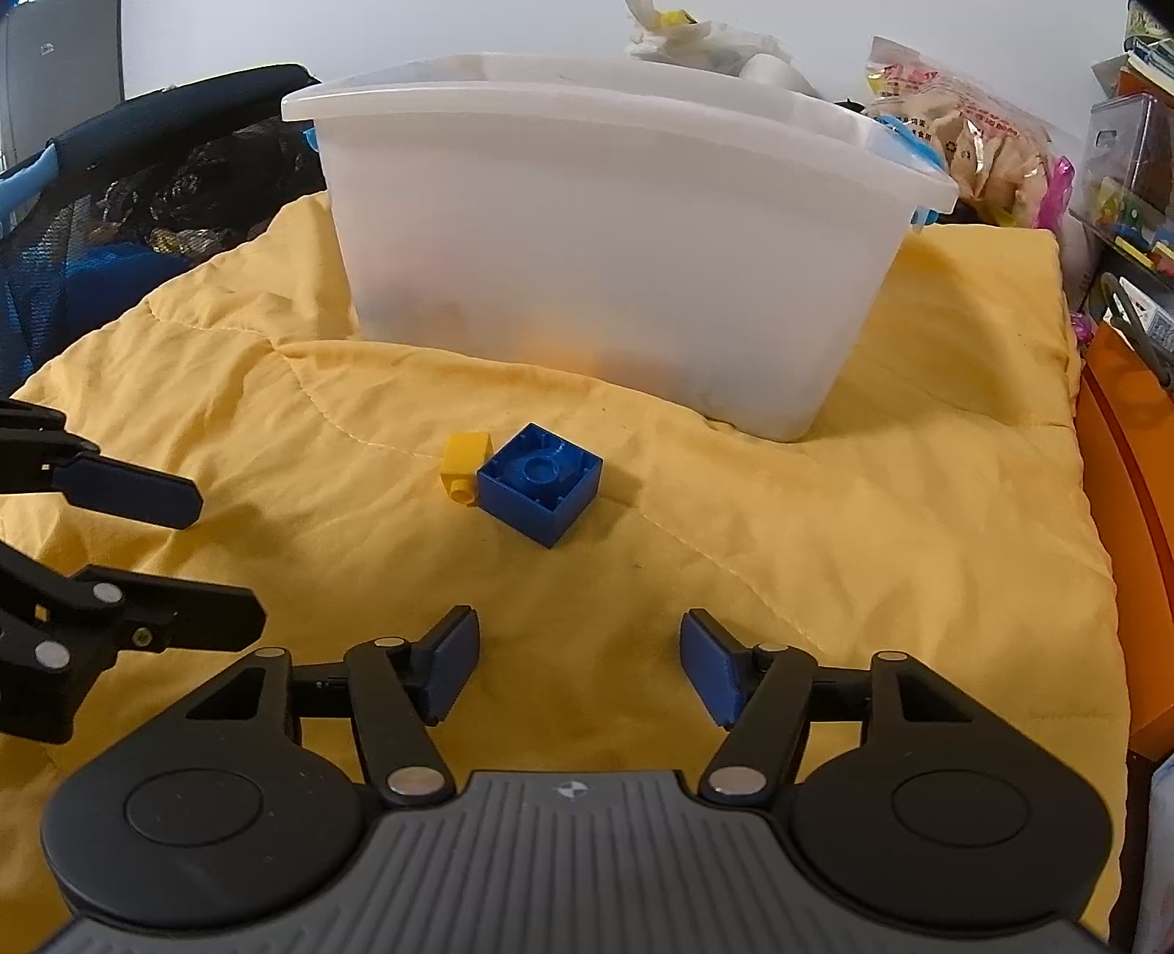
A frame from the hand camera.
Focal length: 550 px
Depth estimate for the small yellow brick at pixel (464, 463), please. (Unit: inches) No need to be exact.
Approximately 7in.

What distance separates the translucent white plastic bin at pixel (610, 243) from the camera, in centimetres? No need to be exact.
Approximately 18cm.

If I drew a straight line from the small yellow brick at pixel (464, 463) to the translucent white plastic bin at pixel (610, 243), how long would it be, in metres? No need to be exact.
Approximately 0.09m.

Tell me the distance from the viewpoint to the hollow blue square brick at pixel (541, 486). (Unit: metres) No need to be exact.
Approximately 0.17m.

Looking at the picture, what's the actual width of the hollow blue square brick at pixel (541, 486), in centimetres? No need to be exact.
Approximately 3cm.

